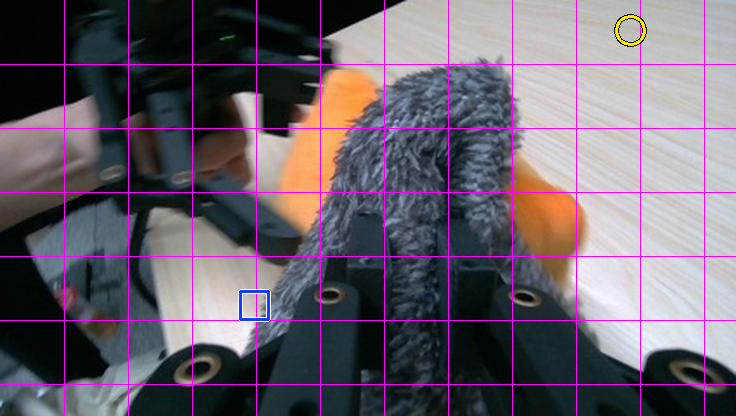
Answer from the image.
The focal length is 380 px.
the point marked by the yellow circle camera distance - 0.37 m
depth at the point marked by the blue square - 0.25 m
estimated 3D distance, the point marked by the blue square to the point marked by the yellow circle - 0.43 m
